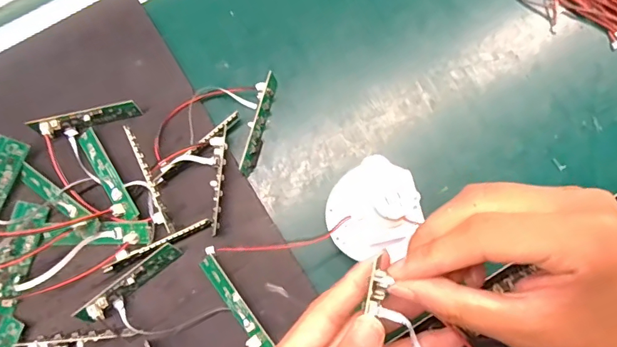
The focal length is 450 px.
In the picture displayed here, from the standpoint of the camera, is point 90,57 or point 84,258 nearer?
point 84,258

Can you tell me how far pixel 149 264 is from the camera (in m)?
0.327

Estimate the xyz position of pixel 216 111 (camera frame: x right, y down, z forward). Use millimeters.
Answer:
(-76, -51, 370)

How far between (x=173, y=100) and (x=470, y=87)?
245 millimetres

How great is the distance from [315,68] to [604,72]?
244 millimetres

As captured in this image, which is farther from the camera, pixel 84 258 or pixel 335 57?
pixel 335 57

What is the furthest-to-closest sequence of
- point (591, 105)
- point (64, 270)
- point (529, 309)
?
1. point (591, 105)
2. point (64, 270)
3. point (529, 309)

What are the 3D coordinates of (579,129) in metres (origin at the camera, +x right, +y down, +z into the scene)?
(0.221, -0.036, 0.369)

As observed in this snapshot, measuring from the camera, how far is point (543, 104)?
1.225 ft

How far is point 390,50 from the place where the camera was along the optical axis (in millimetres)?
380

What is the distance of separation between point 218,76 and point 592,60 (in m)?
0.316

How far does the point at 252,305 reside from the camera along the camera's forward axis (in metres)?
0.335

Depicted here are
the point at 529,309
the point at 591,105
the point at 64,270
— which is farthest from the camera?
the point at 591,105

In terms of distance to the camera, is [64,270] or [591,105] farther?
[591,105]

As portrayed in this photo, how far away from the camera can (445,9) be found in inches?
15.39

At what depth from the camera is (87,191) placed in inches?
14.01

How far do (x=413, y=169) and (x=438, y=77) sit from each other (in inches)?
3.20

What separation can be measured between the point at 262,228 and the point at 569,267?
22.2 centimetres

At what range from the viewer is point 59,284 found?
333 mm

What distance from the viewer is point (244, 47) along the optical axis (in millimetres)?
383

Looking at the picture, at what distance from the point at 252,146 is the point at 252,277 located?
0.327ft

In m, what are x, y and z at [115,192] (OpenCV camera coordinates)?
(-0.145, 0.014, 0.341)

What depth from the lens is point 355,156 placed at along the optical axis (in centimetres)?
36.4
